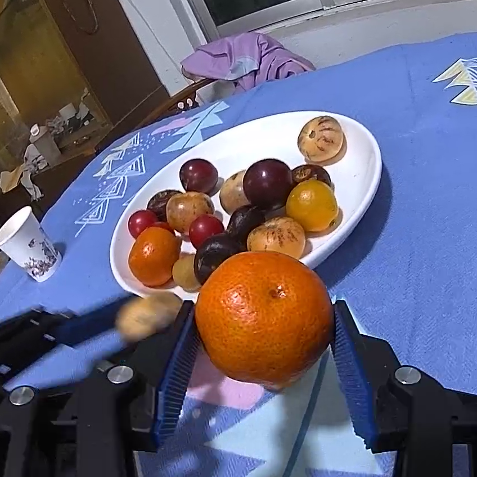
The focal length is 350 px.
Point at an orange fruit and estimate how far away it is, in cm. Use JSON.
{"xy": [262, 309], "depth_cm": 10.0}
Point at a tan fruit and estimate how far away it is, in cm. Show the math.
Location: (278, 235)
Edges: (252, 230), (305, 240)
Apparent span = sqrt((305 - 252)**2 + (240 - 230)**2) = 54 px
Real span ~ 3.6 cm
Distance = focal length * real span / apparent span = 350 * 3.6 / 54 = 23.3 cm
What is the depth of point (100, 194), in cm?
52.5
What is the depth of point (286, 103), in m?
0.480
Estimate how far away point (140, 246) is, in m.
0.259
